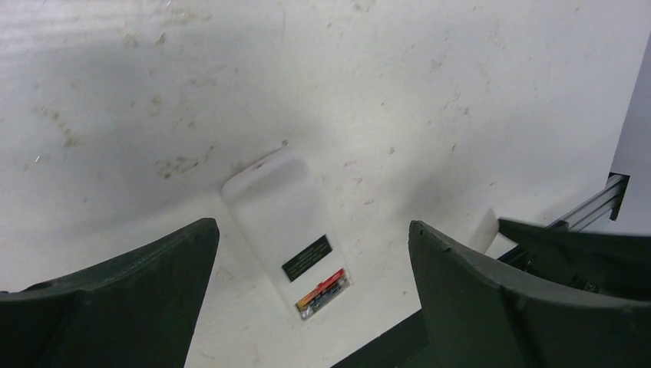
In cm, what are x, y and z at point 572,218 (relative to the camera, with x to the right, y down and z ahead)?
(39.7, 4.8, 52.5)

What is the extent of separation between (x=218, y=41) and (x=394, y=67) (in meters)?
0.125

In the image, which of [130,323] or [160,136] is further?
[160,136]

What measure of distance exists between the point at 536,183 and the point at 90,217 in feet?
1.520

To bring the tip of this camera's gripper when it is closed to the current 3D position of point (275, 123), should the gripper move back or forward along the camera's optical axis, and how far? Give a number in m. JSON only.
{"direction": "forward", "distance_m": 0.053}

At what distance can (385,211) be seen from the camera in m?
0.282

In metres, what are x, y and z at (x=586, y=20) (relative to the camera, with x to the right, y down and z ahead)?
(0.288, -0.184, 0.359)

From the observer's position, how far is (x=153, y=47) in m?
0.157

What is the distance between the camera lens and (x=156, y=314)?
9.6 cm

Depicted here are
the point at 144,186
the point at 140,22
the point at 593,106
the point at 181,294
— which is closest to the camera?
the point at 181,294

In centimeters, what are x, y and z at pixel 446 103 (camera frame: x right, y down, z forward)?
(10.4, -7.2, 28.0)

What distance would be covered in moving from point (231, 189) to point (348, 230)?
0.355ft

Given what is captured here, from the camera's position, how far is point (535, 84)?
345 millimetres

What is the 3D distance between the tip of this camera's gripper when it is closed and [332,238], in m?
0.088

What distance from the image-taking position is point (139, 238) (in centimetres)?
18.1

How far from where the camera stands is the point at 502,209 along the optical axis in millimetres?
393

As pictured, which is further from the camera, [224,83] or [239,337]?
[239,337]

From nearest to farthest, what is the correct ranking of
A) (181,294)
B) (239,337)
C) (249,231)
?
(181,294)
(249,231)
(239,337)

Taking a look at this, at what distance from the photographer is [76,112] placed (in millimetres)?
149

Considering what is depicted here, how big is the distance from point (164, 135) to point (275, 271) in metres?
0.107

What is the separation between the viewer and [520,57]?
12.46 inches

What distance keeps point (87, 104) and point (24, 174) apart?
4.1 centimetres

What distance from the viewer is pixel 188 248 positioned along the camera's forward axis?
0.386 ft

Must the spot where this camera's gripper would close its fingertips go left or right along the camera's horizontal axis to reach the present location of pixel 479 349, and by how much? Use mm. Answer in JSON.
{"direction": "right", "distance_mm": 43}

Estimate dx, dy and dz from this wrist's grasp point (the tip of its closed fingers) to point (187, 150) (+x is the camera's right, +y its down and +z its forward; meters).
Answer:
(-0.069, -0.037, 0.031)

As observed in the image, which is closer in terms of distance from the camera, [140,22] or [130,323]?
[130,323]

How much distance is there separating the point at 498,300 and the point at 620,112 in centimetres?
60.1
